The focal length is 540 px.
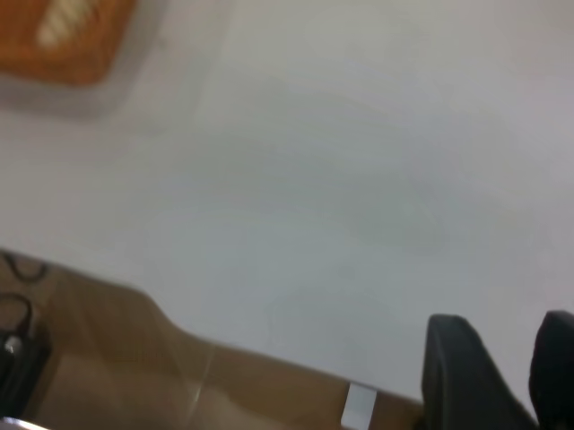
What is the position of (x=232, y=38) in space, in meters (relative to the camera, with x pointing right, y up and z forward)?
(-0.051, 0.185, 0.559)

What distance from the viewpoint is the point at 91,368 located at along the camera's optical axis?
1.267 metres

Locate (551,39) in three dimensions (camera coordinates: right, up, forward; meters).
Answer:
(0.278, 0.186, 0.569)

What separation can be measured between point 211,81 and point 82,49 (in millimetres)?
132

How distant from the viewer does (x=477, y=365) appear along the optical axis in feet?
0.329

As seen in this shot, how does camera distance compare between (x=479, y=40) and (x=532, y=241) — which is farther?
(x=479, y=40)

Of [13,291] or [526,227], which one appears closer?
[526,227]

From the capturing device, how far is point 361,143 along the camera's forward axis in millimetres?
514

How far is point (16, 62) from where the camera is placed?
0.445 metres

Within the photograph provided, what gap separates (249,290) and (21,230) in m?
0.202

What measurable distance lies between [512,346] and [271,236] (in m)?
0.216

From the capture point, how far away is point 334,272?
0.463m

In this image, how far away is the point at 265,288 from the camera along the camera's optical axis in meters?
0.455

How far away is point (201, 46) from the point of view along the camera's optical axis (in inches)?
21.82

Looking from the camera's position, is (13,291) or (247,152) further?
(13,291)

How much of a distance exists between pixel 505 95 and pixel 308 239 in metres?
0.250

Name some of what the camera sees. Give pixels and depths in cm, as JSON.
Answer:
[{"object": "bread", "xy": [73, 21], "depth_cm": 49.2}, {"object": "basket", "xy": [54, 63], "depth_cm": 44.2}, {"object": "small white tag", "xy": [360, 406], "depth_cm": 42.3}]

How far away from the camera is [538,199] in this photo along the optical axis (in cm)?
49.6
